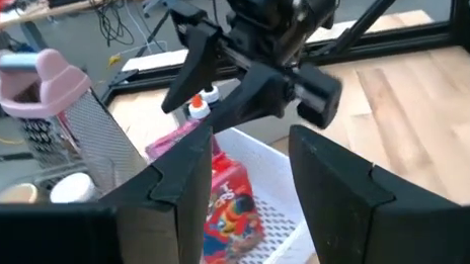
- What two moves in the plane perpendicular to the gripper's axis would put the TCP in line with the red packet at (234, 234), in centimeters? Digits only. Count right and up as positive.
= [0.2, -21.0]
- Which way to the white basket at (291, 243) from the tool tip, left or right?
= right
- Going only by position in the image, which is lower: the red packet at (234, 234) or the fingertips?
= the red packet at (234, 234)
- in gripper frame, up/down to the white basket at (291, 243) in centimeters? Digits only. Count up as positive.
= -17.4
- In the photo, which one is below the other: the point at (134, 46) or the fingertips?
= the fingertips
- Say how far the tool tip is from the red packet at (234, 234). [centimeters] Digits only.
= 27.2
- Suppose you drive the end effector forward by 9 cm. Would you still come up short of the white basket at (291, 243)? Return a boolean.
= true
